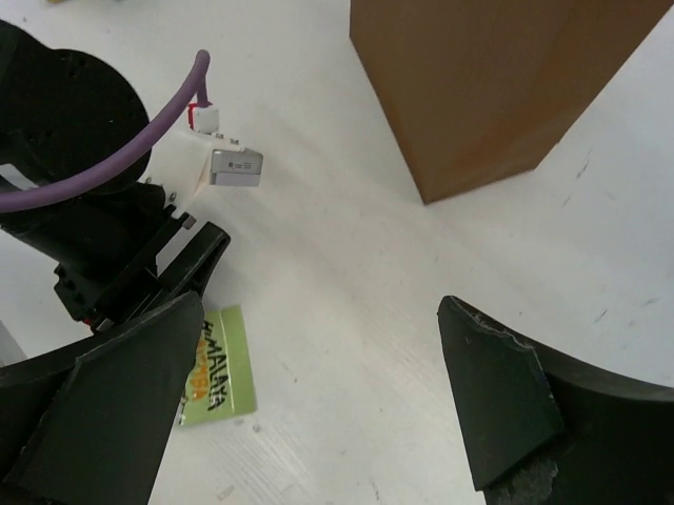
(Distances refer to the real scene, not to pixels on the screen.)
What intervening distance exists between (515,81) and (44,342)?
0.419m

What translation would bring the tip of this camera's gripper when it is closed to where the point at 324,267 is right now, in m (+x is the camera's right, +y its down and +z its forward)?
(-0.005, -0.009, 0.214)

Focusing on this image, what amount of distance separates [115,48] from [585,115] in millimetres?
495

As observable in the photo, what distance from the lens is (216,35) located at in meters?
0.447

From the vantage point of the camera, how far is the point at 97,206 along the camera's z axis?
23.0 centimetres

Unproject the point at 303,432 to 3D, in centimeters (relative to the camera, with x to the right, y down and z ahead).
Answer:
(-2.7, 13.8, 32.6)

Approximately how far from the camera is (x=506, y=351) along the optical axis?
0.093 metres

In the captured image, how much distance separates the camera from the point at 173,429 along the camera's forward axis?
0.332 metres

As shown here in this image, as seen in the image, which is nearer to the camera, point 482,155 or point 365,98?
point 482,155

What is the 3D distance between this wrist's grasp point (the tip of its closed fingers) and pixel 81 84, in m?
0.128

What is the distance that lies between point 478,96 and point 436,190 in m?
0.118

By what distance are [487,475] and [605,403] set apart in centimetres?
5.7

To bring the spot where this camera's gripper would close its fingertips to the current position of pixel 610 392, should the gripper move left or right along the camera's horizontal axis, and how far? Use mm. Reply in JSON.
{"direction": "right", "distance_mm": 49}

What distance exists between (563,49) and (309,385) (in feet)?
0.930

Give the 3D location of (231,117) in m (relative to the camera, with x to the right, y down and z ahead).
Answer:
(-0.107, -0.143, 0.415)

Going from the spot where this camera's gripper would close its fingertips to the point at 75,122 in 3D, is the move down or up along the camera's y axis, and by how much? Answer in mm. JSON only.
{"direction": "up", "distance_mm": 70}

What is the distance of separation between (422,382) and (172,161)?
24.8 centimetres

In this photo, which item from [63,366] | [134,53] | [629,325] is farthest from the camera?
[134,53]

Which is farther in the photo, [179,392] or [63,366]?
[179,392]

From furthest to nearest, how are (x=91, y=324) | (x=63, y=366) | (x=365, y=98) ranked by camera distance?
(x=365, y=98), (x=91, y=324), (x=63, y=366)

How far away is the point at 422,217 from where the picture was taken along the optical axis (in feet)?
1.219

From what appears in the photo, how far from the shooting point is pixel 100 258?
24.1 centimetres

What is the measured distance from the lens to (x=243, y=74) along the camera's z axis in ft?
1.409

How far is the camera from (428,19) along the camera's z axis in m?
0.247

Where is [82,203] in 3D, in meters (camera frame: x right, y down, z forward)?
(-0.139, -0.030, 0.222)

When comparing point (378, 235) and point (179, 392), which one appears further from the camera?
point (378, 235)

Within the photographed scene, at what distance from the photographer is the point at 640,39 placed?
0.229 meters
